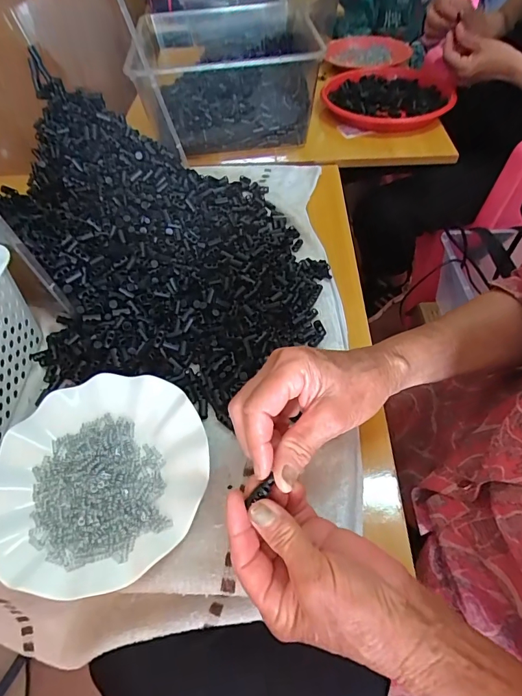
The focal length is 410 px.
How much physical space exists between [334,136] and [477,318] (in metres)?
0.517

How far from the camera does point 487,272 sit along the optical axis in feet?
2.609

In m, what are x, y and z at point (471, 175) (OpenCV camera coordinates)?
(0.416, -0.343, 0.818)

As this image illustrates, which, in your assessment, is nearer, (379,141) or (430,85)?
(379,141)

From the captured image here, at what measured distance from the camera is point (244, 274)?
483 millimetres

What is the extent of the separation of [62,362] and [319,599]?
12.81 inches

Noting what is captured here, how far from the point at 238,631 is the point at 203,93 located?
0.802 metres

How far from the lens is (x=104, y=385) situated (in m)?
0.404

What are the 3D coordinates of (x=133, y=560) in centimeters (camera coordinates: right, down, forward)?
(-9.6, 15.9, 31.2)

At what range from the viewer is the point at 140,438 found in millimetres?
385

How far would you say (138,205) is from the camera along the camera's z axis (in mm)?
506

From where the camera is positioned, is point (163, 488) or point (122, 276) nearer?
point (163, 488)

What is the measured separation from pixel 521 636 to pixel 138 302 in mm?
437

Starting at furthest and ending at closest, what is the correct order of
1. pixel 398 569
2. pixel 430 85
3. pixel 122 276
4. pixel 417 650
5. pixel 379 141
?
pixel 430 85, pixel 379 141, pixel 122 276, pixel 398 569, pixel 417 650

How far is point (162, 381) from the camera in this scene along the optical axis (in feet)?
1.315

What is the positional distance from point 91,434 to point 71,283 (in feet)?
0.517

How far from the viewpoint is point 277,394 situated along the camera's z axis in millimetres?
277

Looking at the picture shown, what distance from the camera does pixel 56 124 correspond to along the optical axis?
1.707 feet

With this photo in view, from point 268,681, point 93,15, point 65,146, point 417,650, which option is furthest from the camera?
point 93,15

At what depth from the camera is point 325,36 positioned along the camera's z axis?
38.31 inches

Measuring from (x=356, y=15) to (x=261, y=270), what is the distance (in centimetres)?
145.6

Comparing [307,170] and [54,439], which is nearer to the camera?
[54,439]

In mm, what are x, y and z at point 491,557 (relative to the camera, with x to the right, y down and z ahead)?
(174, 158, 318)
